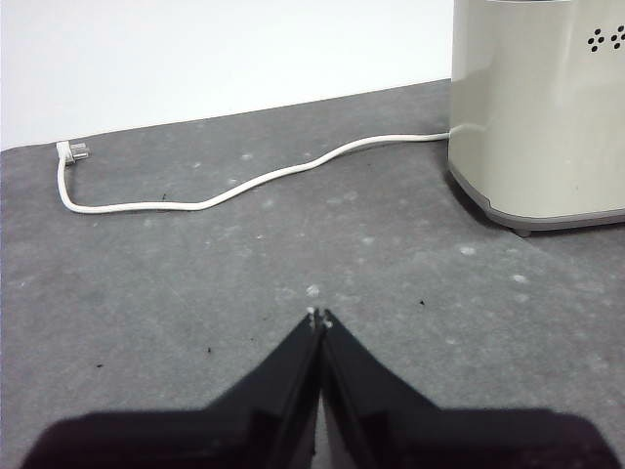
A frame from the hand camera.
Hey, which is nearer the camera, the point at (290, 213) or the point at (206, 65)? Reply in plain English.
The point at (290, 213), by the look of it.
Compute the norm of the vector from the point at (129, 60) to the point at (290, 213). Measure in inches. Reply in plain English.
Around 15.8 inches.
Looking at this photo, would you say the point at (129, 60) is nearer to the camera than the point at (264, 380)? Reply YES or NO.
NO.
Estimate how far from the lens the point at (191, 97) is. Measure in inches. Reply in plain English.
Somewhere near 27.0 inches.
Estimate the camera's range to the point at (192, 205). Measure in inches. Reply in plain English.
About 17.7 inches.
What's the camera's distance to the point at (169, 133) in inches? Reply in plain English.
26.1 inches.
